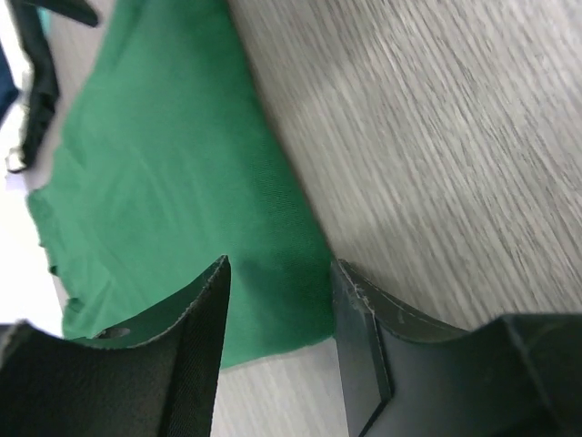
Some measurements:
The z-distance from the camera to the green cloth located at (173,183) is 8.4 inches.
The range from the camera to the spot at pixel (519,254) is 4.2 inches.
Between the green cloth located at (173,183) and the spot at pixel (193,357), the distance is 5.8 inches.
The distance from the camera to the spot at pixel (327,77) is 5.7 inches.
